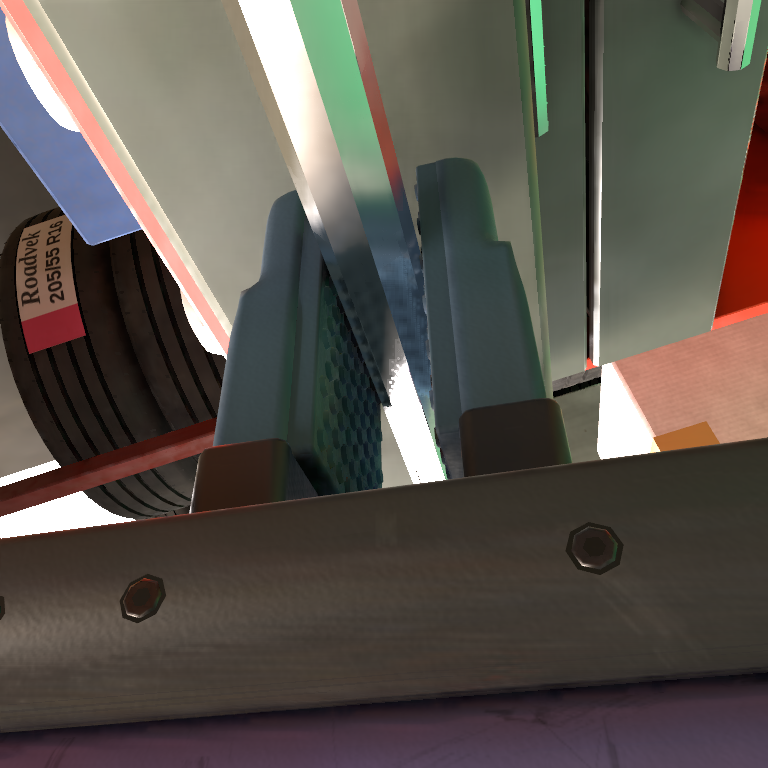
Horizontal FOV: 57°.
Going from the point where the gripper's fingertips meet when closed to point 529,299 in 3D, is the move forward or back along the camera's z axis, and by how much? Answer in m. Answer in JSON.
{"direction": "forward", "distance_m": 0.044}

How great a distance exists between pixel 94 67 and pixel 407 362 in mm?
69

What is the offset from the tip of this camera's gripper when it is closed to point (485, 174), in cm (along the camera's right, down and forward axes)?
(1.9, -2.0, 1.4)

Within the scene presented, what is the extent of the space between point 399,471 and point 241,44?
0.158m

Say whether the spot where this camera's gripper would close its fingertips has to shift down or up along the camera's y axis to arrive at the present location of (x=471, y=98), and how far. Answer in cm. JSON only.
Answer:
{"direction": "up", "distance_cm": 3.0}

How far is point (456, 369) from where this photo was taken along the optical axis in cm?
8.6

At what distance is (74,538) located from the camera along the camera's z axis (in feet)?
0.246

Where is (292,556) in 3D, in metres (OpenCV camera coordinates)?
(-0.009, 0.017, 0.068)

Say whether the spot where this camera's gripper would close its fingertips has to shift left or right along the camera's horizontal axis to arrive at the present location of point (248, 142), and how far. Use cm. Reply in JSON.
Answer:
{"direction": "left", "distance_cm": 2.7}

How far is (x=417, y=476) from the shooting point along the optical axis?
0.145 m

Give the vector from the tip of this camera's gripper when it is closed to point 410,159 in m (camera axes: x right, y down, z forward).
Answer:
(0.003, -0.021, 0.008)

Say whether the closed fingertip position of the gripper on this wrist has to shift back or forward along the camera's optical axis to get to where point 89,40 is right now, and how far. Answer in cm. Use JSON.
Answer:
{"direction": "back", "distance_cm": 2.0}

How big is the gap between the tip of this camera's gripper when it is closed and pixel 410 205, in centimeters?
2.1

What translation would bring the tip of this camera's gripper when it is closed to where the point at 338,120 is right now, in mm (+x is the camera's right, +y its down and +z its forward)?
(-7, -7, -49)

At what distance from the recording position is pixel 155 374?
3.596ft

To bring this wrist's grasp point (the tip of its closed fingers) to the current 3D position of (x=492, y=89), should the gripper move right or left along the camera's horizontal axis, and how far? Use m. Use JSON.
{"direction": "right", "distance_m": 0.018}

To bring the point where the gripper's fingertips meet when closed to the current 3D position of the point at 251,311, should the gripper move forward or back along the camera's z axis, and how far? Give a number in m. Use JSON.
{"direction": "back", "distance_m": 0.029}

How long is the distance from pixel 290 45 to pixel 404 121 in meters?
0.061

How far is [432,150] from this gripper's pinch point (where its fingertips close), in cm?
2.4

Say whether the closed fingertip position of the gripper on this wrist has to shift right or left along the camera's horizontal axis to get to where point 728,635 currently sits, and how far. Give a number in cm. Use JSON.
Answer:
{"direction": "right", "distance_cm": 2.5}
